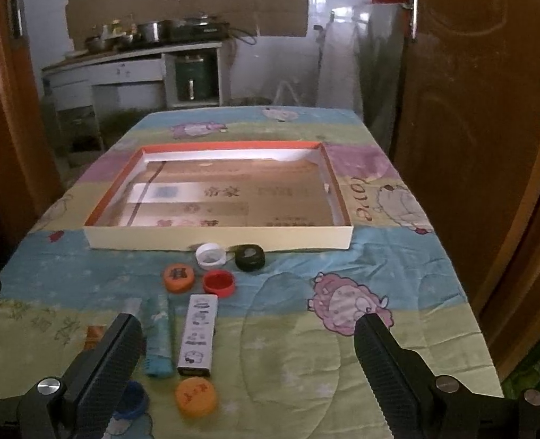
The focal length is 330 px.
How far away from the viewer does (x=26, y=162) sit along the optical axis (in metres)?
0.372

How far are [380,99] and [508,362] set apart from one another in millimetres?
1456

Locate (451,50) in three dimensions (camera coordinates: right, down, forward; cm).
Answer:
(50.9, -46.8, 72.3)

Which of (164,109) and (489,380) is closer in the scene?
(489,380)

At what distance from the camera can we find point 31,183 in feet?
1.263

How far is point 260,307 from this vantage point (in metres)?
0.288

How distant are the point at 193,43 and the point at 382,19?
1.057 metres

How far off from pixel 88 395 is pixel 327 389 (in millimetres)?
199

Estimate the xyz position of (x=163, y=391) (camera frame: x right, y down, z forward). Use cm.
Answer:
(-7.9, 13.1, 21.5)

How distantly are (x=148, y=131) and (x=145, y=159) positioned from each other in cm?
19.5

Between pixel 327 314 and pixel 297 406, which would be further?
pixel 327 314

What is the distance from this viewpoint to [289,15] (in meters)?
1.927

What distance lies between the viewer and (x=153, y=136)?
647 mm

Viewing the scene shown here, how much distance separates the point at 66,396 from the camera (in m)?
0.060

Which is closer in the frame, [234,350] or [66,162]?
[234,350]

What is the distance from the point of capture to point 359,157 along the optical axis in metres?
0.554

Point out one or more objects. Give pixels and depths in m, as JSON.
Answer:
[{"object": "empty tray", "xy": [214, 238], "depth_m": 0.340}]

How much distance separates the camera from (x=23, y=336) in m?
0.237
